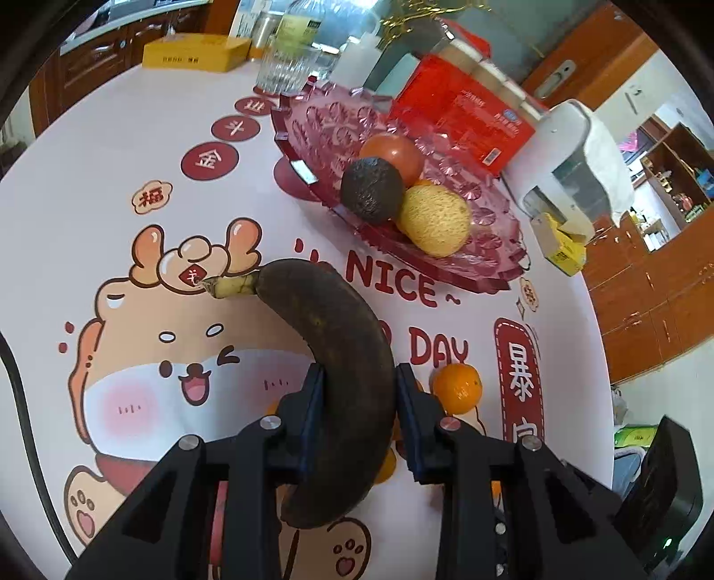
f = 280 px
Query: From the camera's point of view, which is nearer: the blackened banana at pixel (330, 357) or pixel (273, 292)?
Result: the blackened banana at pixel (330, 357)
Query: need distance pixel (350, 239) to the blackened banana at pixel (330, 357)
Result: 14.4 centimeters
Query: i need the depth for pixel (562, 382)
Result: 31.5 centimeters
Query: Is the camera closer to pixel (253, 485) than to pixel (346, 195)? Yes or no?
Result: yes
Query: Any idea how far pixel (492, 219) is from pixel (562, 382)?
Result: 26.9 centimeters
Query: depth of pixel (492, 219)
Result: 28.0 centimeters
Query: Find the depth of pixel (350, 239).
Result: 23.6 centimeters
